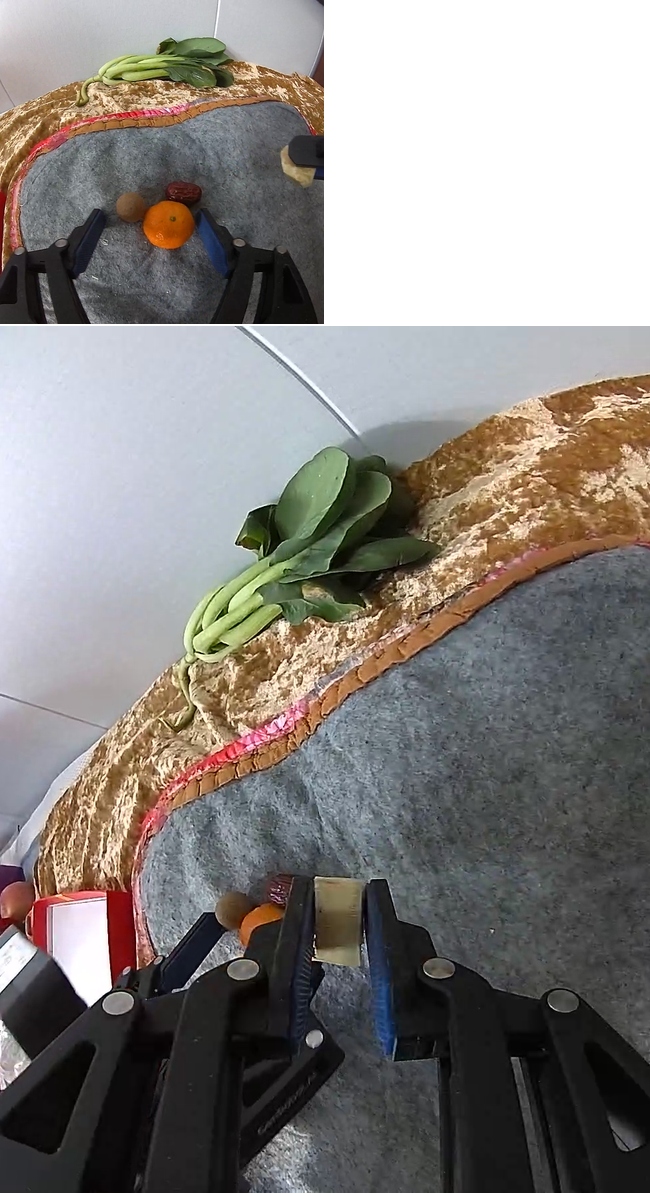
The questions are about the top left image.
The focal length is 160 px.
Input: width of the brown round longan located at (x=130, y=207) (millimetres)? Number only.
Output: 21
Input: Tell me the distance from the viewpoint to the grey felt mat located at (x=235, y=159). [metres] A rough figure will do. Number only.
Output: 0.13
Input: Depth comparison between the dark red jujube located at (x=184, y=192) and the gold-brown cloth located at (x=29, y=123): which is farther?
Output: gold-brown cloth
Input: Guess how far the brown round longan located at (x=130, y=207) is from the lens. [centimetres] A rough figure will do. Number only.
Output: 11
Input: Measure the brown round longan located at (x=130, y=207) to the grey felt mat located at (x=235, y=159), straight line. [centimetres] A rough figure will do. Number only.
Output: 10
